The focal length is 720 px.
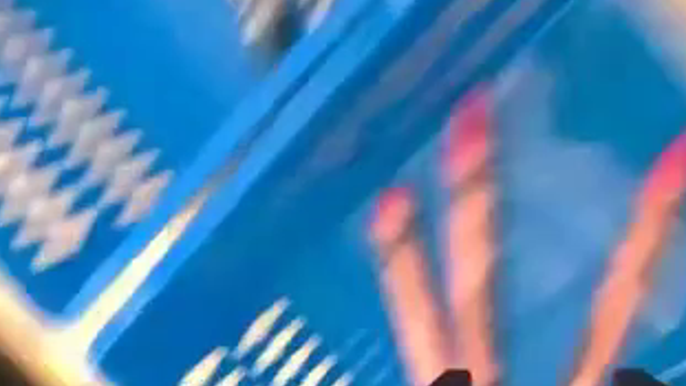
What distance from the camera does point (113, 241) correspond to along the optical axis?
19.9 cm

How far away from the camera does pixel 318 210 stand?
7.11 inches

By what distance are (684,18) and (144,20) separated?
0.136 m

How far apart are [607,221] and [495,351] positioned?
1.83 inches

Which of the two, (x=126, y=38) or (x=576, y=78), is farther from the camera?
(x=126, y=38)

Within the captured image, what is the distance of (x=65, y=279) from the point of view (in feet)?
0.612

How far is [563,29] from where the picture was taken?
0.498 ft

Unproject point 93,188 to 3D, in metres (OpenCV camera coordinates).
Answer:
(-0.064, 0.000, 0.204)

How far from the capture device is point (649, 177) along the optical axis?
15.0 cm

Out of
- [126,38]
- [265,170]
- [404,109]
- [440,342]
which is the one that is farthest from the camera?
[126,38]

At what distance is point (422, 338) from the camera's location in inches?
7.34

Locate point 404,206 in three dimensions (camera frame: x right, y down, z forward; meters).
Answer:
(0.016, 0.003, 0.179)

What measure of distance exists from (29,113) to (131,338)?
7.1 centimetres

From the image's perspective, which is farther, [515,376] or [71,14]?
[71,14]

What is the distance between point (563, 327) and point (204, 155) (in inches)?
3.71

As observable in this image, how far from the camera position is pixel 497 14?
15.1 centimetres

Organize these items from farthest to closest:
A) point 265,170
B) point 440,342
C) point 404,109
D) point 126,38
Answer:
point 126,38 → point 440,342 → point 404,109 → point 265,170

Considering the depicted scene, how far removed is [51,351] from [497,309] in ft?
0.573

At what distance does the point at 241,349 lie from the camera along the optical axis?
19.8 cm

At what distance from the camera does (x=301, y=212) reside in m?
0.179

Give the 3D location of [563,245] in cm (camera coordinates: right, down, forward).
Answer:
(5.3, 1.2, 16.4)

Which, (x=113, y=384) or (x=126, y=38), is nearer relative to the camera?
(x=113, y=384)

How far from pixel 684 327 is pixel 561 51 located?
0.070 meters
